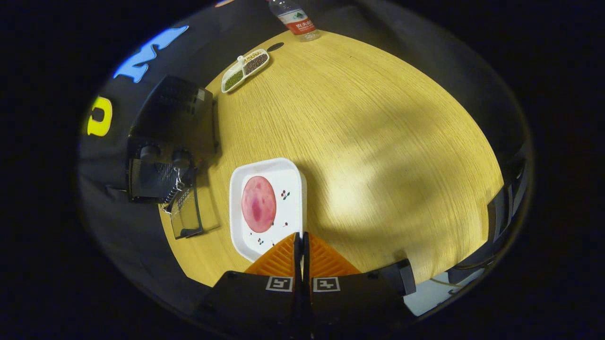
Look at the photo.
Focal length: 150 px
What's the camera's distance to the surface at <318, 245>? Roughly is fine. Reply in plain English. The surface at <318, 245> appears at a camera distance of 5 in.
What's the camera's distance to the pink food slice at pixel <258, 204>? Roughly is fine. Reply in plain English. The pink food slice at pixel <258, 204> appears at a camera distance of 8 in.
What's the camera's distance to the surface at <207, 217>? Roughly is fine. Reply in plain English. The surface at <207, 217> appears at a camera distance of 10 in.
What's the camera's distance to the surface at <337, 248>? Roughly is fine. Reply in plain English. The surface at <337, 248> appears at a camera distance of 6 in.
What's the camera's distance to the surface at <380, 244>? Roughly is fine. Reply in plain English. The surface at <380, 244> appears at a camera distance of 5 in.
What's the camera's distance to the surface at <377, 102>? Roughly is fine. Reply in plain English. The surface at <377, 102> appears at a camera distance of 6 in.
